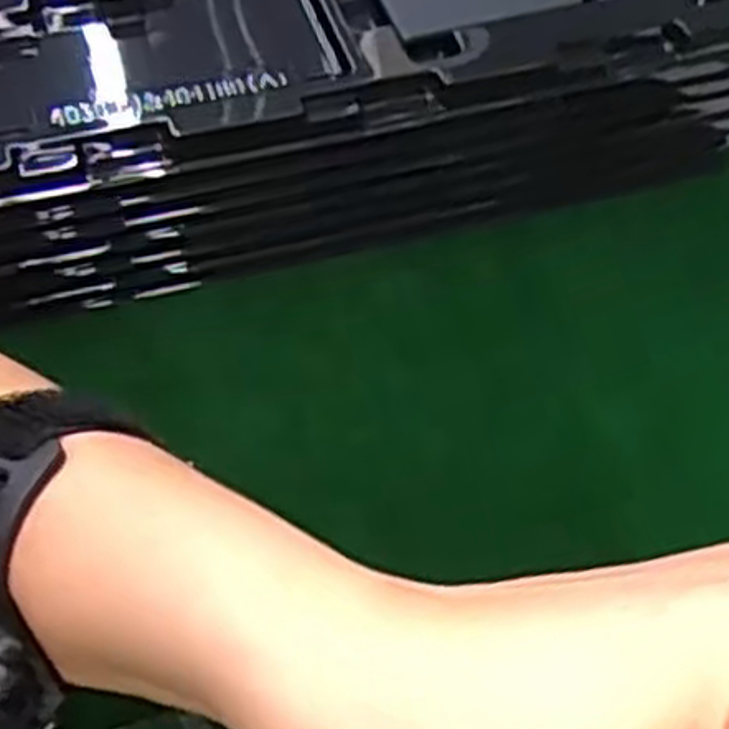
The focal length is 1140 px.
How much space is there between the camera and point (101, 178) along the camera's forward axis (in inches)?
12.46

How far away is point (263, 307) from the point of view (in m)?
0.36

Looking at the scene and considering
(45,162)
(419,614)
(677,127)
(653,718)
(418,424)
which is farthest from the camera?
(677,127)

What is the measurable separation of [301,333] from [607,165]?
0.396 feet

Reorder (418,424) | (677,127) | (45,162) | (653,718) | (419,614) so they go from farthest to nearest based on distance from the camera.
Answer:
(677,127) → (418,424) → (45,162) → (419,614) → (653,718)

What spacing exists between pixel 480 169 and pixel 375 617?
0.634 feet

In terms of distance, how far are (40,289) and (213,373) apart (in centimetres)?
5.8

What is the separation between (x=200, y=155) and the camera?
0.32 meters

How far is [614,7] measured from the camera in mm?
364

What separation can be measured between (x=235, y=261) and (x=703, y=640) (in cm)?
21.9

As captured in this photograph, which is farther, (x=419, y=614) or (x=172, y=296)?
(x=172, y=296)

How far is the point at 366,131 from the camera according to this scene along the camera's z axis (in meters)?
0.33

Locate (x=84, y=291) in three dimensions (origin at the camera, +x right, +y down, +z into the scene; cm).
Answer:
(-8.6, -2.3, 35.2)

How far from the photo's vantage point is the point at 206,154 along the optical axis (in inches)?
12.63

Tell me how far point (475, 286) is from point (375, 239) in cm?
3.9

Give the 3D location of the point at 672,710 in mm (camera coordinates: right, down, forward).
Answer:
(48, 53, 177)

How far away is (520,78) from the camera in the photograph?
337 mm

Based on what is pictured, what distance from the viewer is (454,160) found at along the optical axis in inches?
13.95

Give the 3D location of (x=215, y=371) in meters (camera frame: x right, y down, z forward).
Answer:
(-0.045, 0.002, 0.349)

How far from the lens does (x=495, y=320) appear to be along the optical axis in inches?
13.95

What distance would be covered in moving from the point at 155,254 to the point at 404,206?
0.264 ft

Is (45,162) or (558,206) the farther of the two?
(558,206)

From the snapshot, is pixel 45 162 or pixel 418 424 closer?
pixel 45 162
